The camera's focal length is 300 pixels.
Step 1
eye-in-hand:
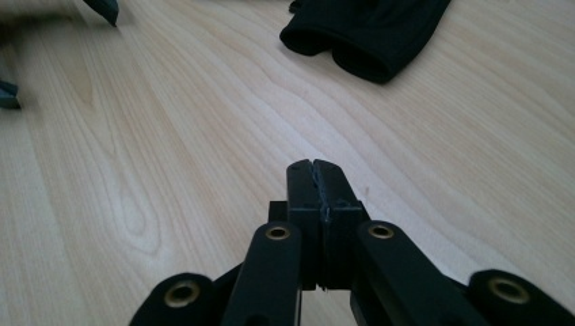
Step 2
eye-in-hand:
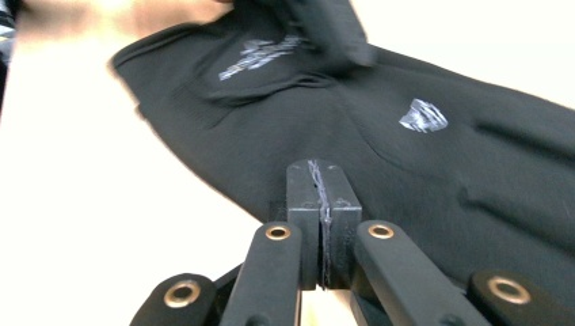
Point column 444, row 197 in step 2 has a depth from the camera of 4.4 inches.
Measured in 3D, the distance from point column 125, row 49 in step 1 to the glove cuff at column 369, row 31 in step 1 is 7.1 inches.
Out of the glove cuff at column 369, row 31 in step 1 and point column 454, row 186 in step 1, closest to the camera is point column 454, row 186 in step 1.
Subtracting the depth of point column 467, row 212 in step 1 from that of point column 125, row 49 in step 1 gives 2.9 inches.
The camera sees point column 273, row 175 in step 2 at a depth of 4.7 inches.
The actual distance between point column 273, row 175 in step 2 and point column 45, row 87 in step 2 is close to 6.3 inches.
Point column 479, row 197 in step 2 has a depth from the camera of 4.2 inches.
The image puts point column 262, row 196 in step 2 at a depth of 4.4 inches.
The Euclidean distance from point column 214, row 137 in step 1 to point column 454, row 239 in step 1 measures 5.4 inches.
